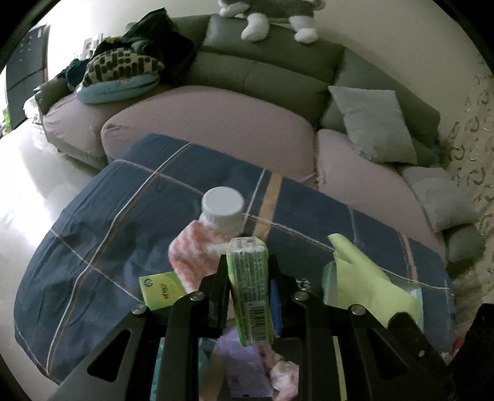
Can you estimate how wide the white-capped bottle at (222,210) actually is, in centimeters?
roughly 5.0 centimeters

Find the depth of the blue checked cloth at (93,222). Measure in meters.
roughly 0.240 meters

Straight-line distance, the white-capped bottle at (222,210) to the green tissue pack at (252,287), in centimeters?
roughly 13.0 centimeters

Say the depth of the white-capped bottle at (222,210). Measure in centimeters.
roughly 21.6 centimeters

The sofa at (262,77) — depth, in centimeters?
roughly 75.0 centimeters

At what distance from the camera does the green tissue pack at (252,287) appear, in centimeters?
roughly 9.7 centimeters

